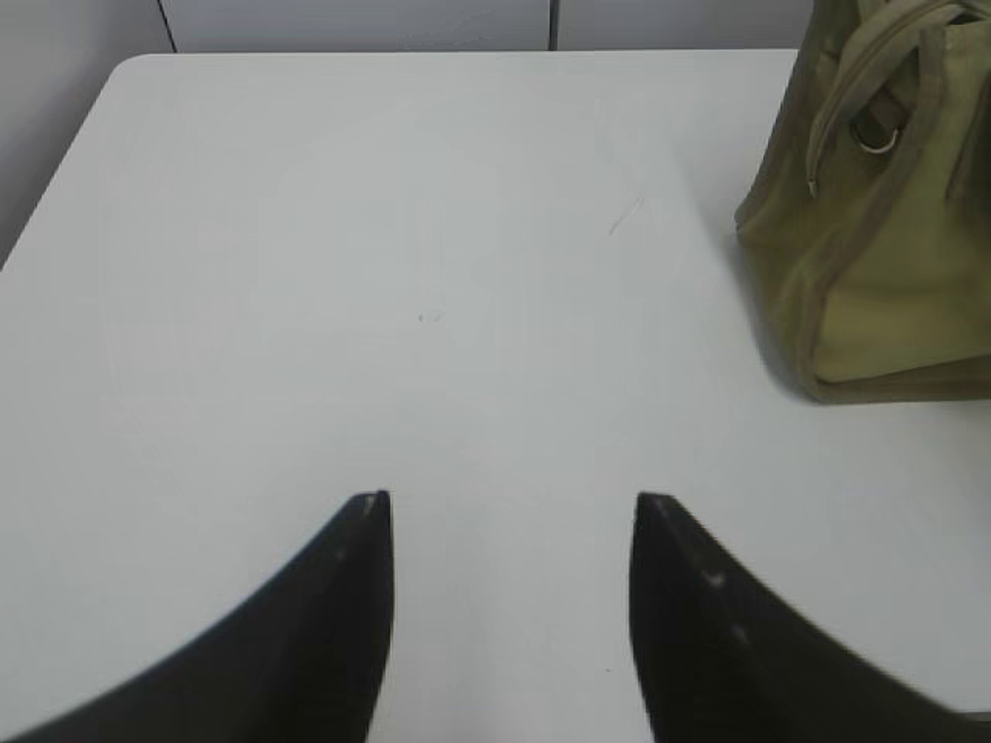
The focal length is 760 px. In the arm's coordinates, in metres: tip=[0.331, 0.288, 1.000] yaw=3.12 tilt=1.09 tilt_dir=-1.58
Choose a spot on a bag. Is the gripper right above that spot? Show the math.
Bag: at (883, 203)
Going straight down, the gripper lands: below the image
Error right in the image ≈ 0.165 m
Error up in the image ≈ 0.217 m
Image right, in the arm's axes = (cos(yaw), sin(yaw)) = (cos(3.12), sin(3.12)) = (-1.000, 0.022)
Image up, in the arm's axes = (-sin(yaw), cos(yaw)) = (-0.022, -1.000)
Move = error right × image right + error up × image up = 0.165 × (-1.000, 0.022) + 0.217 × (-0.022, -1.000) = (-0.170, -0.213) m
New position = tip + move = (0.331, 0.288) + (-0.170, -0.213) = (0.161, 0.075) m
Distance to move = √((-0.170)² + (-0.213)²) = 0.273 m
Lined up (within 0.02 m)? 0.273 ≥ 0.02, so no
